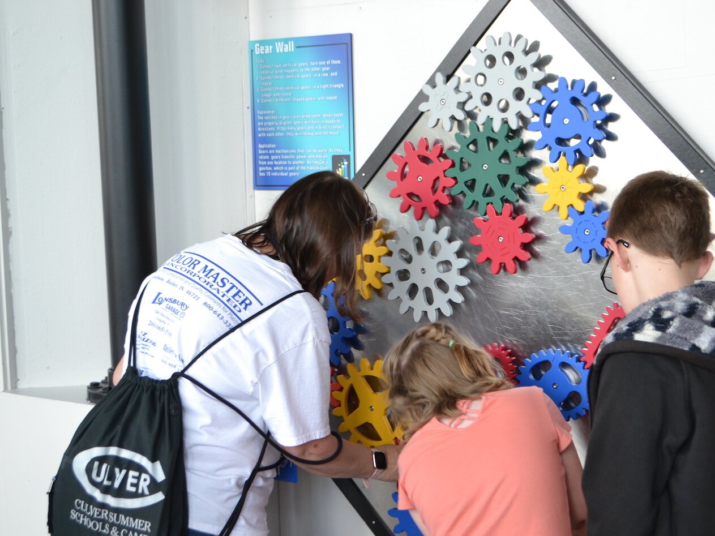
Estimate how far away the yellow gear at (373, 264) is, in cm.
188.9
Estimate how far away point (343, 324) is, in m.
1.96
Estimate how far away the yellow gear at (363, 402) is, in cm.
193.2
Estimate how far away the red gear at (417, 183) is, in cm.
179.0
